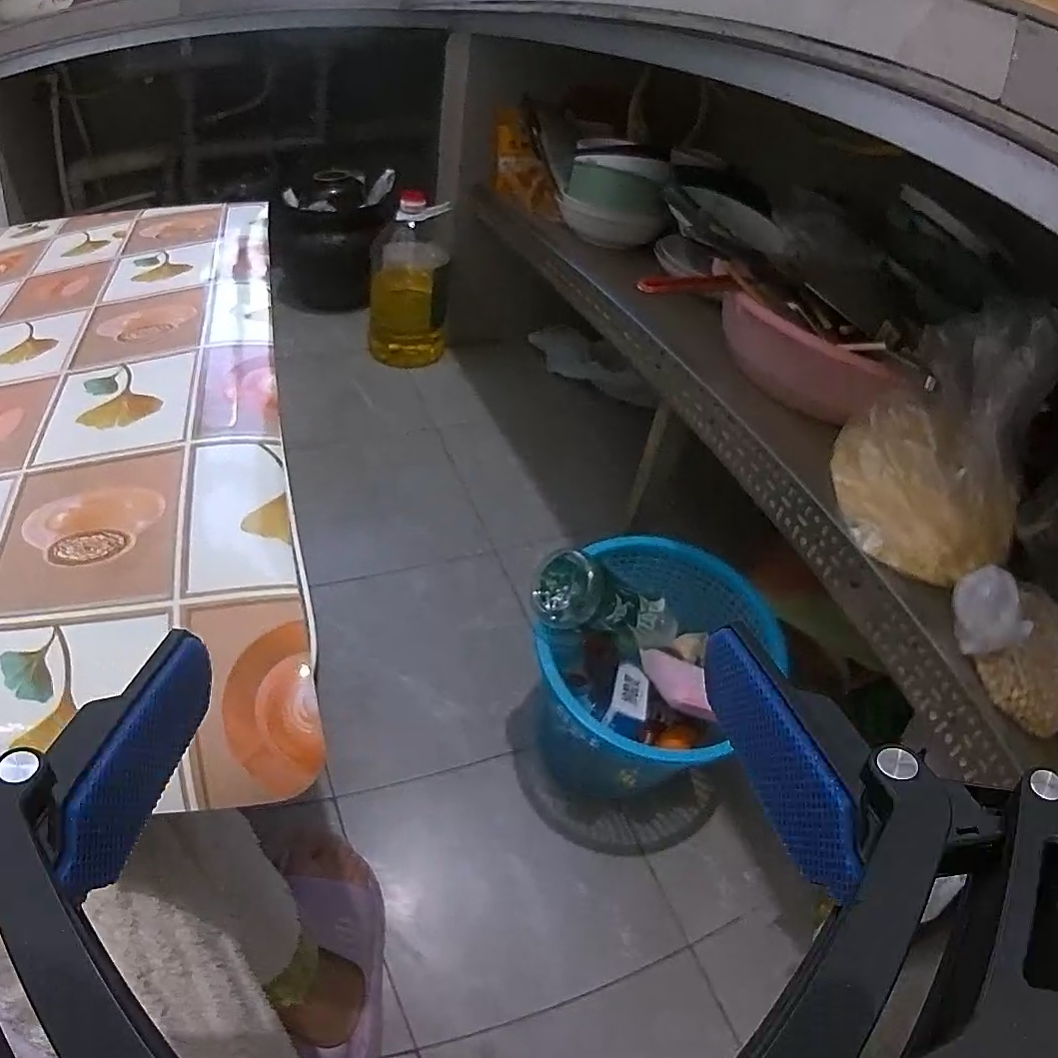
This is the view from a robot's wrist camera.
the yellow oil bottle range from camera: 114.7 cm
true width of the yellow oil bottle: 14.5 cm
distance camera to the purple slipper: 43.3 cm
